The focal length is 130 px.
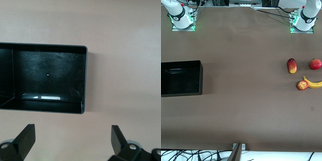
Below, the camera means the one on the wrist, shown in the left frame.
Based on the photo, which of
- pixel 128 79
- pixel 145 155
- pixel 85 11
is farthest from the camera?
pixel 128 79

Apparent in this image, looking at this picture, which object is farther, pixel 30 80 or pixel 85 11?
pixel 30 80

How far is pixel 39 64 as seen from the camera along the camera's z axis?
0.55m

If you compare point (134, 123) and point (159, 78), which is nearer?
point (159, 78)

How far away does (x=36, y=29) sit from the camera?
0.53 meters

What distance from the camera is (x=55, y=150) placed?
0.61 metres

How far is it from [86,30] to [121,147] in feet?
1.58

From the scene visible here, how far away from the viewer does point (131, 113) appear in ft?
1.85

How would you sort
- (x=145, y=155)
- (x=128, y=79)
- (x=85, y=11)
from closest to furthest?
(x=145, y=155) → (x=85, y=11) → (x=128, y=79)

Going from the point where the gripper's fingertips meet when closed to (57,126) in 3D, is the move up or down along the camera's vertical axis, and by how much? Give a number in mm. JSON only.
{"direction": "down", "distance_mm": 149}

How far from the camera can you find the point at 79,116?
58.0 centimetres

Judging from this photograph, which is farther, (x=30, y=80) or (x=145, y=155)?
(x=30, y=80)

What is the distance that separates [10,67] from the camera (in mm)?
538

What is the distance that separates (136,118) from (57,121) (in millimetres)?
353

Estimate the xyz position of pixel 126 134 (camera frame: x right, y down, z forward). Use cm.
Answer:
(20.9, 24.8, 58.1)

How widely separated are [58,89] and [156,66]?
16.66 inches

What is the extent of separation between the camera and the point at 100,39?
1.708ft

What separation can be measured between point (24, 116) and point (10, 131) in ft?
0.35

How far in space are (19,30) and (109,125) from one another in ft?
1.83

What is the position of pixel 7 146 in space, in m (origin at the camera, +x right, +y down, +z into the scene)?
(-0.060, 0.055, 0.108)

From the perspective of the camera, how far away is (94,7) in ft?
1.65

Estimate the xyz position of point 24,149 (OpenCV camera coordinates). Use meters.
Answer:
(-0.053, 0.066, 0.123)

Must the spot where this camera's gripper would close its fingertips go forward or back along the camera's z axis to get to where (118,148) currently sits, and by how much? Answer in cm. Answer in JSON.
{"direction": "back", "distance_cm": 4.6}

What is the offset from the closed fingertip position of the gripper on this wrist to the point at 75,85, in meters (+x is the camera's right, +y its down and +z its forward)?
(-0.014, -0.040, 0.391)

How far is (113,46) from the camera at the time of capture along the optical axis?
52.2cm

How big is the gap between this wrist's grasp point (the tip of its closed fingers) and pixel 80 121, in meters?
0.44

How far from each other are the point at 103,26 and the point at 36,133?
0.56 m
